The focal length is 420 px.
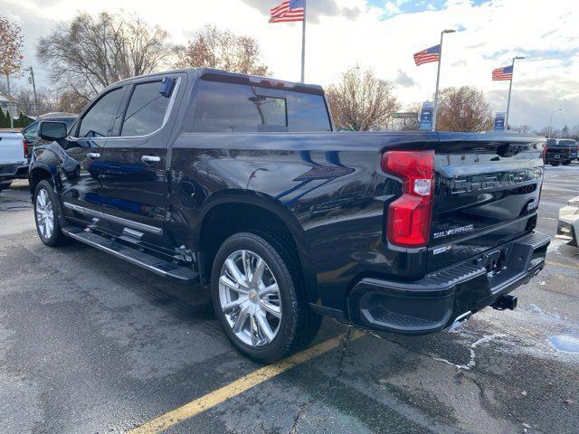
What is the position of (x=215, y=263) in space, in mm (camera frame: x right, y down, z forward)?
(-528, 334, 3029)

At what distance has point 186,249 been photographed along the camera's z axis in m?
3.32

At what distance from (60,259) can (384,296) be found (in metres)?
4.46

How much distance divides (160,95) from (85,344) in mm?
2082

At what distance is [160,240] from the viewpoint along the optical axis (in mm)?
3539

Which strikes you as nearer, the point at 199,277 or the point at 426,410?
the point at 426,410

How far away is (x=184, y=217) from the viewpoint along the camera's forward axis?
3193 millimetres

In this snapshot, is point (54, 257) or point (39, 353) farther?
point (54, 257)

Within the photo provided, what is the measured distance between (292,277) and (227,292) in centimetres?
66

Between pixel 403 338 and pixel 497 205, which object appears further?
pixel 403 338

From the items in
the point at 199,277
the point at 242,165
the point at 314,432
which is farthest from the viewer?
the point at 199,277

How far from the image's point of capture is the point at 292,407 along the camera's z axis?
2.45 metres

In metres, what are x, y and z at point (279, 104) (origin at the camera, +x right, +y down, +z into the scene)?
(-0.10, -1.10, 4.11)

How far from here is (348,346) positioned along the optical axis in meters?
3.17

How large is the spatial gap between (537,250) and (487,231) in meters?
0.68

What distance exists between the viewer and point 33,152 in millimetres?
5875

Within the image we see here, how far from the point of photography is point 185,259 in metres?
3.37

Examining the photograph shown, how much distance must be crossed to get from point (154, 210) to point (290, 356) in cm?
161

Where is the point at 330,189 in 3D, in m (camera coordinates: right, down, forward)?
(0.22, -0.15, 2.28)

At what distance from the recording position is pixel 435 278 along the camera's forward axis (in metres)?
2.14

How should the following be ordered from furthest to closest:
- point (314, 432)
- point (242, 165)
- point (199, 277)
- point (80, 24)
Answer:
point (80, 24)
point (199, 277)
point (242, 165)
point (314, 432)

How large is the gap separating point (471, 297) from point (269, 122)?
2421mm

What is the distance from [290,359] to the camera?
9.78ft
